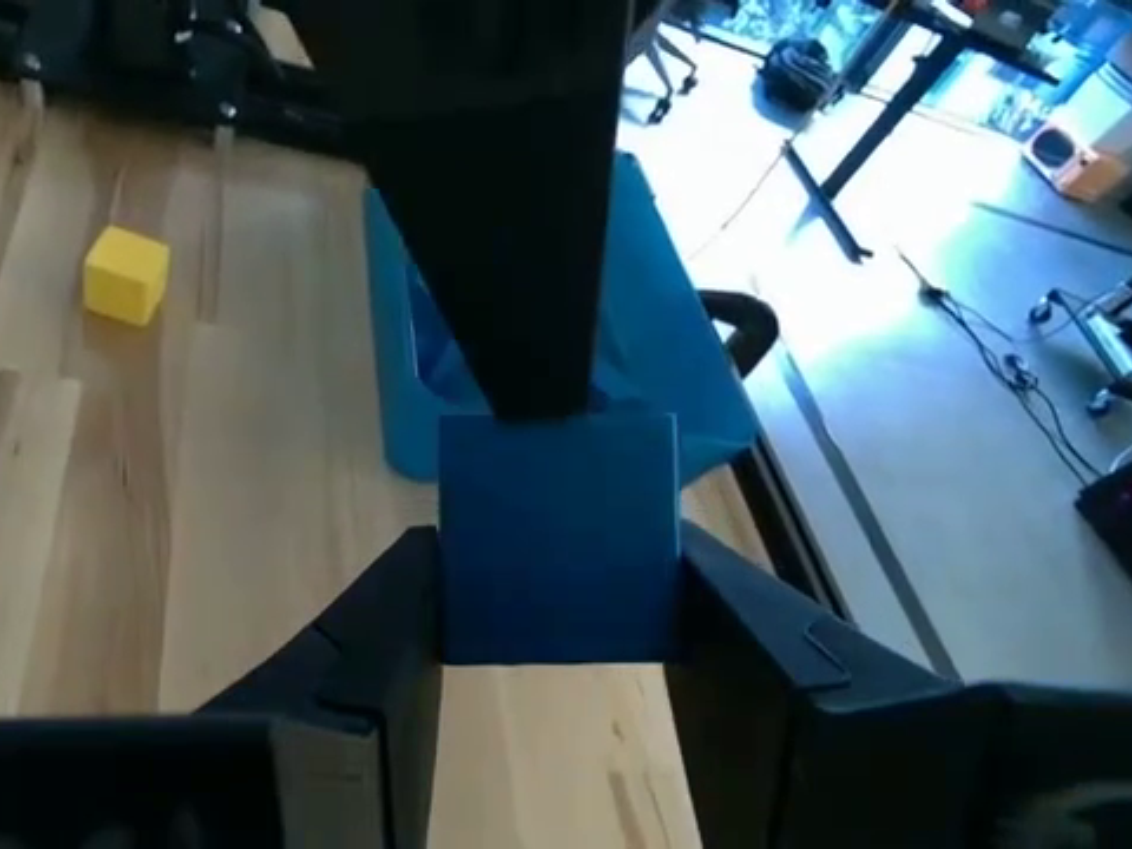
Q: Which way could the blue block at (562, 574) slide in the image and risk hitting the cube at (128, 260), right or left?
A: left
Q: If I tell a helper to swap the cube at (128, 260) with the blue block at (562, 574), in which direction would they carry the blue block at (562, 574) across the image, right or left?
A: left
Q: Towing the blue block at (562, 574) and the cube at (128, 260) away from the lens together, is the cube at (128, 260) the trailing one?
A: no
